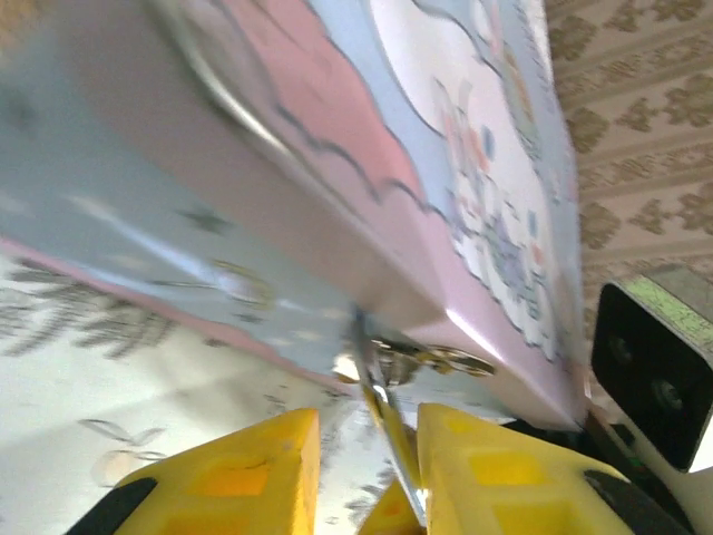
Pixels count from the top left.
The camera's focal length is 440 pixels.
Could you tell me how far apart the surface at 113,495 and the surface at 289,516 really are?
roughly 2.5 centimeters
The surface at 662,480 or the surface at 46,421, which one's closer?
The surface at 46,421, I think.
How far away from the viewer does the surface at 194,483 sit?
Depth: 6.5 centimeters.
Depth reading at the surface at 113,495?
Maybe 6.0 centimeters.
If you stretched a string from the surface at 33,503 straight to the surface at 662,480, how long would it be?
Around 17.1 centimeters.
